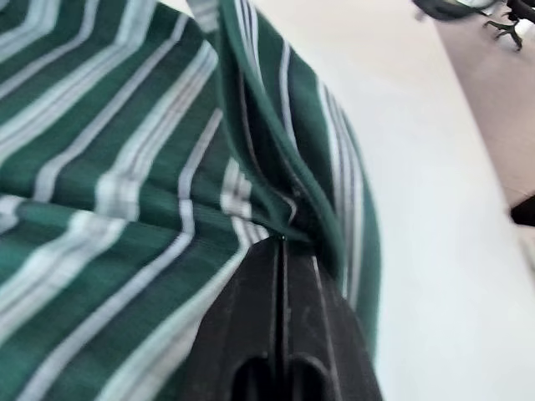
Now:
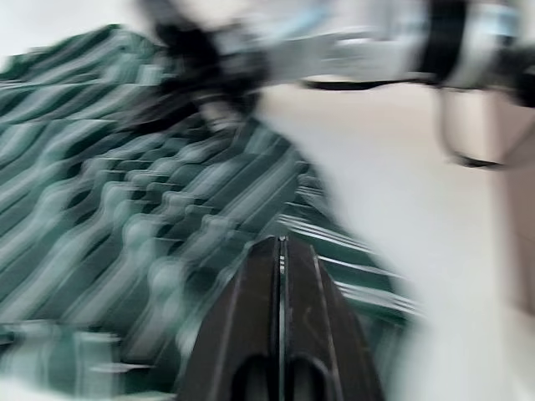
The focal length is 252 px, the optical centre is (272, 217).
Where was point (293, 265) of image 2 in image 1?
on the gripper
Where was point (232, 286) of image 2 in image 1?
on the gripper
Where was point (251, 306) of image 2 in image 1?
on the gripper
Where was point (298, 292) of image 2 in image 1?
on the gripper
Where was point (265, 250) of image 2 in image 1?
on the gripper
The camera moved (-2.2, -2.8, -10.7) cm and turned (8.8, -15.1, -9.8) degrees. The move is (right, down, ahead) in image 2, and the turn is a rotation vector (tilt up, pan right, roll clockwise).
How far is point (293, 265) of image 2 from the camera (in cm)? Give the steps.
Match in image 1: it moves with the camera, so can't triangulate
Depth ≈ 7.2 cm
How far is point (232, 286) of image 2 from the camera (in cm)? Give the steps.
Match in image 1: it moves with the camera, so can't triangulate
Depth ≈ 6.5 cm
